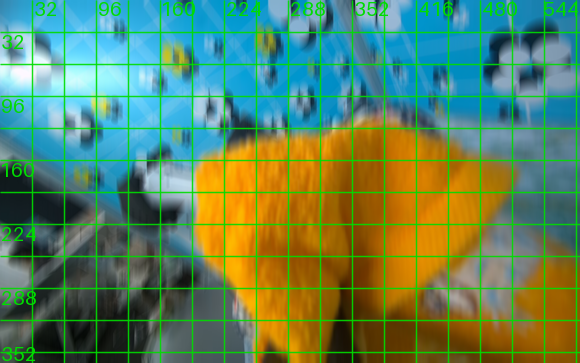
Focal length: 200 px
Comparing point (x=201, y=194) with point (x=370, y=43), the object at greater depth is point (x=370, y=43).
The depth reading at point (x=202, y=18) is 60.8 centimetres.
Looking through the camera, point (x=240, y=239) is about 5.4 centimetres away.
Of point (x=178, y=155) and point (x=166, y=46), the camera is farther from point (x=178, y=155).
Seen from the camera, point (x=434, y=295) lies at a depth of 5.8 centimetres.
